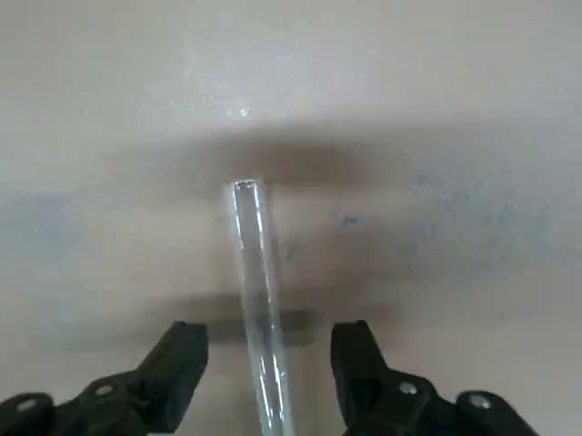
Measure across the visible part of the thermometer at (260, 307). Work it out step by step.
Physical span ≈ 1.8 cm
Edge pixels: (243, 310), (278, 306)
Span in pixels = √((278 - 243)² + (310 - 306)²) = 35 px
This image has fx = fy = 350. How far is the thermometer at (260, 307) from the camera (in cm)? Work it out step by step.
Depth = focal length · physical span / span in pixels = 350 · 1.8 / 35 = 18.0 cm
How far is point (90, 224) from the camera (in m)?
0.169
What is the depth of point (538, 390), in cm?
19.0
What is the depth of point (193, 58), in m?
0.153
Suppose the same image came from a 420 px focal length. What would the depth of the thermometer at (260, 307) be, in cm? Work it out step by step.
Depth = focal length · physical span / span in pixels = 420 · 1.8 / 35 = 21.6 cm
